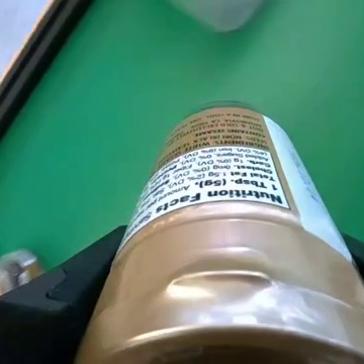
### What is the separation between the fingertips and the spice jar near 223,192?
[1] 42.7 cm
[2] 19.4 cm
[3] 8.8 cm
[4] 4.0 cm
4

